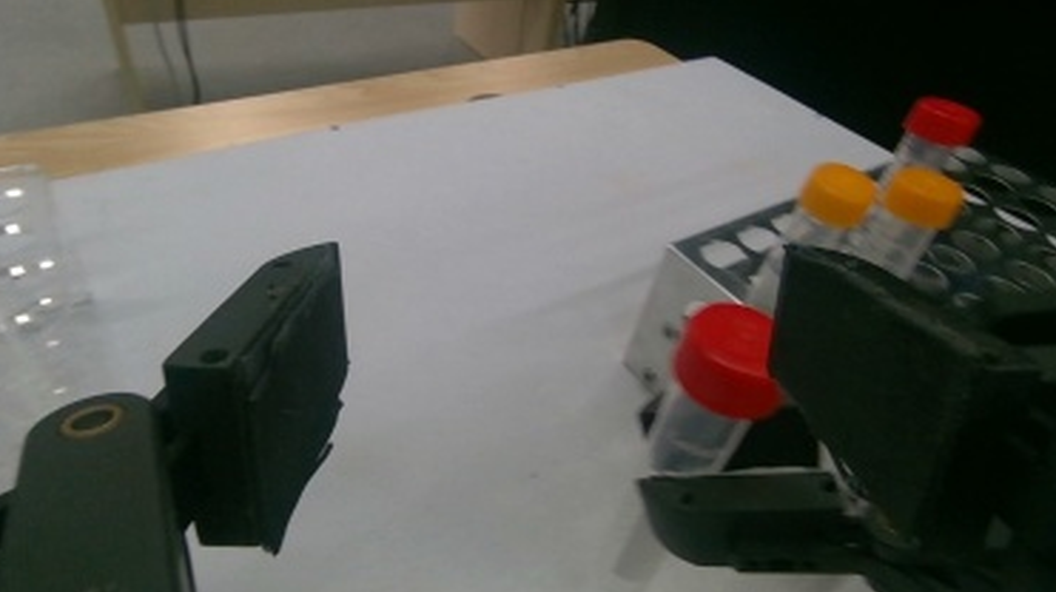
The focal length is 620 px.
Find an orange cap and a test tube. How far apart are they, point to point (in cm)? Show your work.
Orange cap: at (835, 197), depth ≈ 18.9 cm
Test tube: at (892, 237), depth ≈ 20.3 cm
Gap across the image ≈ 2.9 cm
Depth gap = 20.3 − 18.9 = 1.4 cm
Total distance = √(gap across the image² + depth gap²) = √(2.9² + 1.4²) = 3.2 cm
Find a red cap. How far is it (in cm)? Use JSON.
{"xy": [940, 120], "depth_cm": 22.4}
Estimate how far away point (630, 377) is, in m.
0.290
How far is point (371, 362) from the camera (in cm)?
27.7
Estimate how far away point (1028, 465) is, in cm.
6.1
